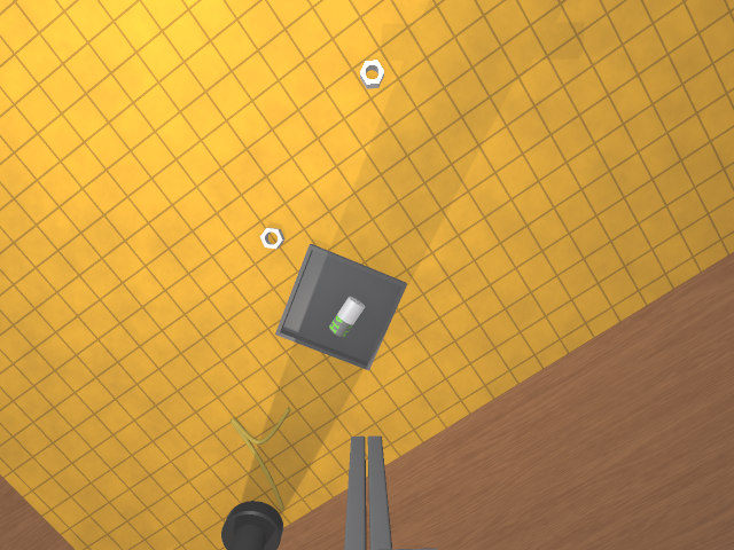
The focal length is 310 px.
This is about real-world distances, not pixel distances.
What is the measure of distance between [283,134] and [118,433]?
496mm

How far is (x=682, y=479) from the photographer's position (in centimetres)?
138.6

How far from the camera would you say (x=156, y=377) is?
0.450 metres

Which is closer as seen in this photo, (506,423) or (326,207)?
(326,207)

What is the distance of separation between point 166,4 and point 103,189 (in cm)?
24.0

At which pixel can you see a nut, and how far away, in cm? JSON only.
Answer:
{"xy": [266, 241], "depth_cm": 41.0}

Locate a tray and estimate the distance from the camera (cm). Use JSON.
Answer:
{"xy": [326, 299], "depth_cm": 42.9}

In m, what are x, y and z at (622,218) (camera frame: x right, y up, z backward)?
(0.341, 0.076, -0.416)

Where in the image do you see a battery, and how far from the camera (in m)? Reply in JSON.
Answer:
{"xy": [346, 316], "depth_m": 0.407}

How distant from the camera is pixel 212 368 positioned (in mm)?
448

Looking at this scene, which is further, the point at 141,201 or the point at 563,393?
the point at 563,393

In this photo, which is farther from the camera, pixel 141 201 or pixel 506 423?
pixel 506 423

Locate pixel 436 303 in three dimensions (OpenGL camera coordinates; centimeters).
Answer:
(9.7, -3.9, -43.4)

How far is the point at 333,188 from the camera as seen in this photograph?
40.9 cm

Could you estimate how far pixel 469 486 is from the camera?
1.388 meters

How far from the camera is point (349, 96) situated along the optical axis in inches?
15.40

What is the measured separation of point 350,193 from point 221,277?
210mm

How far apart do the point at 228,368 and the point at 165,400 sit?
10.8cm

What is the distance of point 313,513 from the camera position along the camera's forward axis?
1.407 m

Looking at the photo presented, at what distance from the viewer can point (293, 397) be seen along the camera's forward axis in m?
0.456
